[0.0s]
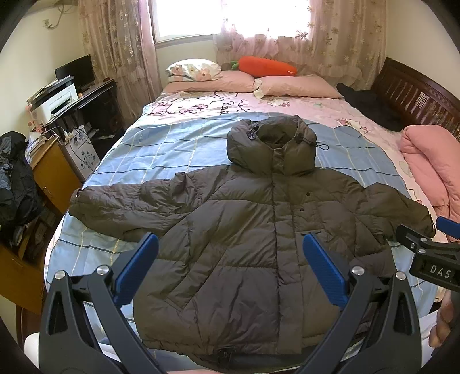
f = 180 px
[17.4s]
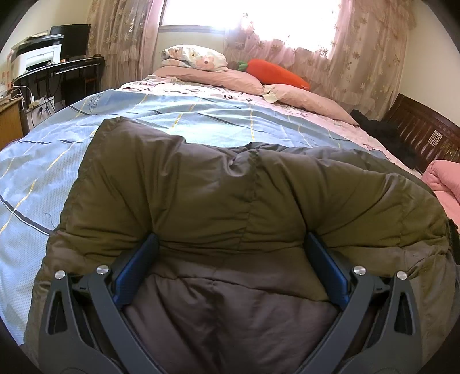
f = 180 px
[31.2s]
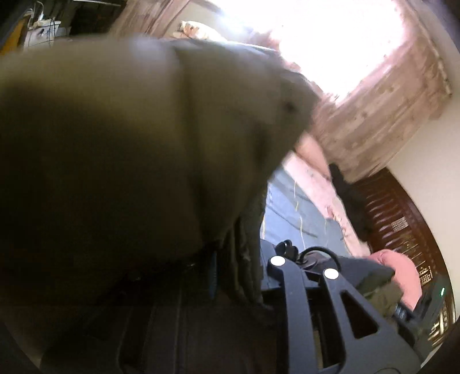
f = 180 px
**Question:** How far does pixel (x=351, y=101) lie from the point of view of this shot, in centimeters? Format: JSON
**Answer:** {"value_cm": 101.7}

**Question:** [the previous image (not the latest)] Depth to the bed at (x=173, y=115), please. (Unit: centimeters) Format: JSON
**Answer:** {"value_cm": 33.9}

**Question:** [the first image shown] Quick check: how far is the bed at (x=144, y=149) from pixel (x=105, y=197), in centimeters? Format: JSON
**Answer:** {"value_cm": 30.2}

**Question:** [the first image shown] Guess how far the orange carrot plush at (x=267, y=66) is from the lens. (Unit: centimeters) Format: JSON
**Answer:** {"value_cm": 115.2}

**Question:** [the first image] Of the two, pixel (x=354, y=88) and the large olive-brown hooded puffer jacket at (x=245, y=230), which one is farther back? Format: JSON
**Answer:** {"value": "pixel (x=354, y=88)"}

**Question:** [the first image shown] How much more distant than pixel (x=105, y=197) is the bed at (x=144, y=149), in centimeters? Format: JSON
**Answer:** {"value_cm": 24.1}

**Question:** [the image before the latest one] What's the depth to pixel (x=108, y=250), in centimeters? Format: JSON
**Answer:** {"value_cm": 8.0}

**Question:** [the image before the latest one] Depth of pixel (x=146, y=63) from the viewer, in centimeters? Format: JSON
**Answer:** {"value_cm": 102.9}

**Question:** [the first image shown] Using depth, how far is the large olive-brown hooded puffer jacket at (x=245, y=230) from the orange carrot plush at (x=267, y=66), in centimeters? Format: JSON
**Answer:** {"value_cm": 130.1}

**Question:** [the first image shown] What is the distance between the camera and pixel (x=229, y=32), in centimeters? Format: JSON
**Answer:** {"value_cm": 103.6}

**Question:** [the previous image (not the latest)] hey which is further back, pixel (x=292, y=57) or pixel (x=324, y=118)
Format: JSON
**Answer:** {"value": "pixel (x=292, y=57)"}

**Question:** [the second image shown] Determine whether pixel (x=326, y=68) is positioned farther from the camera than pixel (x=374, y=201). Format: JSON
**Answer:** {"value": true}

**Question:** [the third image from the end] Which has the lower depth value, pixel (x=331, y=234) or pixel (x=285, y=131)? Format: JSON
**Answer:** {"value": "pixel (x=331, y=234)"}

